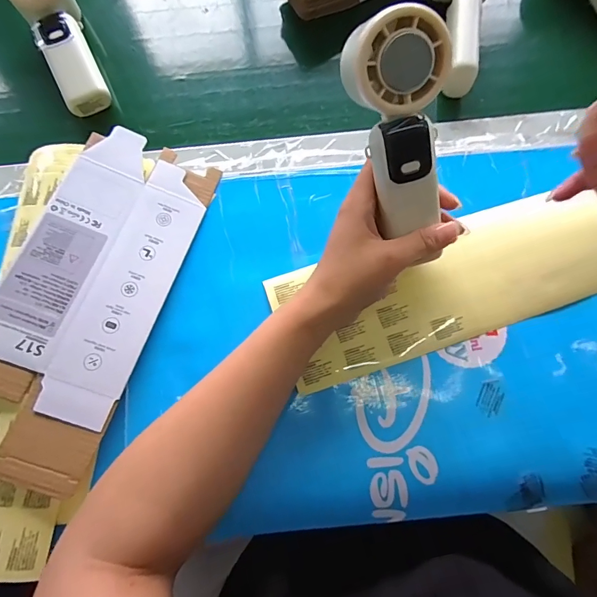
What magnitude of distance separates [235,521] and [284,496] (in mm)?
38

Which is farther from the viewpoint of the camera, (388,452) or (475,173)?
(475,173)

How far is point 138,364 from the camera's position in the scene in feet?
1.026

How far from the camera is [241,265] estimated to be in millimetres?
343

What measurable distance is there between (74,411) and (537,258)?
377 millimetres

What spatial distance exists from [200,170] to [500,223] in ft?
0.882

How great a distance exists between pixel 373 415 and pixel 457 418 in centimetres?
6.4

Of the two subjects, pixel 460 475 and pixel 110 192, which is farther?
pixel 110 192

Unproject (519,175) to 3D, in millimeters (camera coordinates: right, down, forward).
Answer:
(200, -112, 357)

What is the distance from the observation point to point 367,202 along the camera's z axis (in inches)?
10.90

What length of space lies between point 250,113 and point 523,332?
0.323 metres

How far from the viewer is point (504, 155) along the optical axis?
359mm

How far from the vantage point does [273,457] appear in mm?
301

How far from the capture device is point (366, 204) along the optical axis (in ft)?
0.907

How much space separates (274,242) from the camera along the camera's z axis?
347 millimetres

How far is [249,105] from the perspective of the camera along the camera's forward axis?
15.65 inches

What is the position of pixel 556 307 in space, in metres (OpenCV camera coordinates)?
(0.205, 0.007, 0.321)

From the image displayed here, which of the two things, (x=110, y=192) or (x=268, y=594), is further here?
(x=110, y=192)

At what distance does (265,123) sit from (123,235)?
181mm

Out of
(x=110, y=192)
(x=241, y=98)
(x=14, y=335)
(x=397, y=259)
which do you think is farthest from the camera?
(x=241, y=98)

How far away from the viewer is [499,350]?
321 millimetres

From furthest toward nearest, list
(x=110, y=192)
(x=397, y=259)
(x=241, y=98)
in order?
(x=241, y=98) → (x=110, y=192) → (x=397, y=259)

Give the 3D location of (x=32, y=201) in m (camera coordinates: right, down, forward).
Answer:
(-0.227, -0.083, 0.331)
